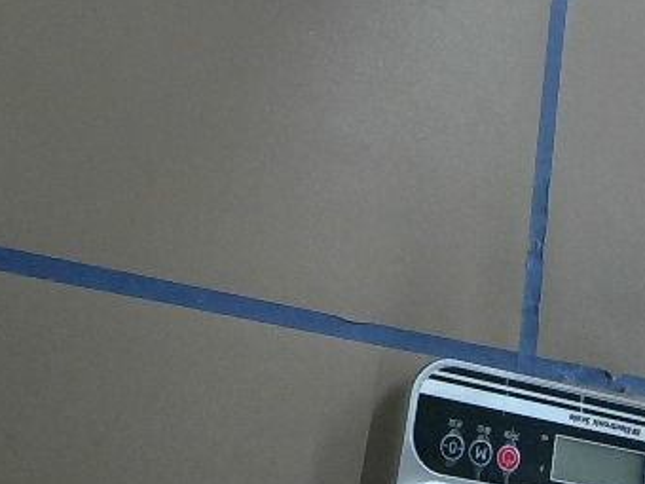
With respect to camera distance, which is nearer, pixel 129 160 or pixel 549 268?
pixel 129 160

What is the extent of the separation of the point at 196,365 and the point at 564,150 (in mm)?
225

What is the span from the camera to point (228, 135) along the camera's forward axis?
40.6 centimetres

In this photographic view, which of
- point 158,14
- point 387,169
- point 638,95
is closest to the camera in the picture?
point 158,14

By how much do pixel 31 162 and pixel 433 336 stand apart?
201 mm

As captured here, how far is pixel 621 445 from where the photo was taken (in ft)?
1.419

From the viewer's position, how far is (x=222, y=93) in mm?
408

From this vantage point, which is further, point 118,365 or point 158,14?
point 158,14

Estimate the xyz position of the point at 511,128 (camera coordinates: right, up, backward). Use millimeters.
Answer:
(99, 60, -459)

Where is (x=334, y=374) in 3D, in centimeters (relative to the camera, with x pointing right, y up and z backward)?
(0.6, -6.1, -40.8)

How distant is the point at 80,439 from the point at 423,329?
0.165m

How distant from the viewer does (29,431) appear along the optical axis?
0.361 metres

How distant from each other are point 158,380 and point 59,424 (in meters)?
0.043

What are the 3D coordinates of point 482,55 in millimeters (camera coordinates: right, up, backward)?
(84, 97, -459)

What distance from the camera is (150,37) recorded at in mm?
399

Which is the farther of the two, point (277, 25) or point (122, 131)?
point (277, 25)

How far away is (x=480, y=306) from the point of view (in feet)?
1.439

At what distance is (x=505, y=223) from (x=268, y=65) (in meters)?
0.144

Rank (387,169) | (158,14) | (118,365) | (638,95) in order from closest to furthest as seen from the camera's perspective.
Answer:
1. (118,365)
2. (158,14)
3. (387,169)
4. (638,95)

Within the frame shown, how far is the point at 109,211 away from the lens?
383 millimetres

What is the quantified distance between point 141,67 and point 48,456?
172 mm

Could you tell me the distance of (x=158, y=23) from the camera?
40.2cm

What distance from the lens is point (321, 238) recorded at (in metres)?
0.415
